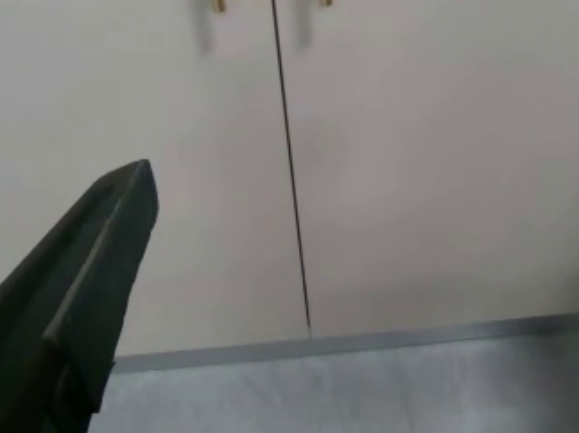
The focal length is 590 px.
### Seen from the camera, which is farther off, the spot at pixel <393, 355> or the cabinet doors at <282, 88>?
the spot at pixel <393, 355>

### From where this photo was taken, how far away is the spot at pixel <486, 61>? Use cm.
50.3 cm

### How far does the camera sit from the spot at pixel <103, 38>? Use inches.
18.7 in

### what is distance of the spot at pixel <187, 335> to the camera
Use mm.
732 mm

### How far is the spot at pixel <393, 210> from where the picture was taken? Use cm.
61.3 cm

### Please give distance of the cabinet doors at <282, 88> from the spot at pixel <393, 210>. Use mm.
185 mm

